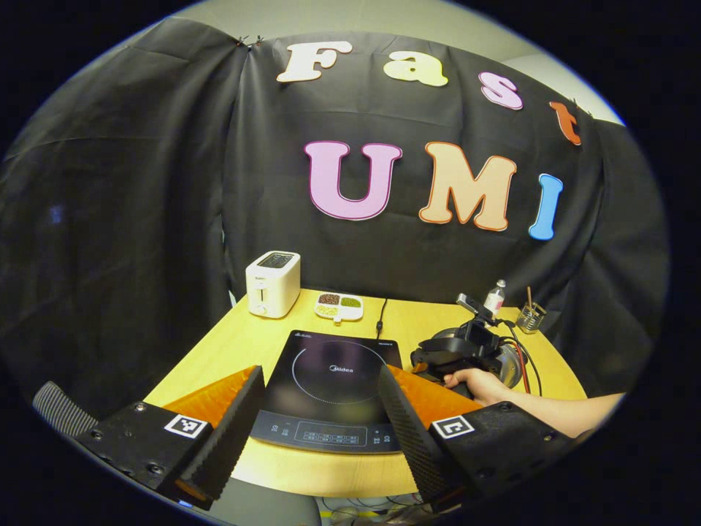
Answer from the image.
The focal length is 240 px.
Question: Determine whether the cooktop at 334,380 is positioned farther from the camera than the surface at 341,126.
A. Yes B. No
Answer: B

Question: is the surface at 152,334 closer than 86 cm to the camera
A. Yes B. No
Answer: A

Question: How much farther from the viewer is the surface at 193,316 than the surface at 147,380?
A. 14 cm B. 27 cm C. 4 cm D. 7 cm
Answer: B

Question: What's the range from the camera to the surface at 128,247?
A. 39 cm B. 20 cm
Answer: A

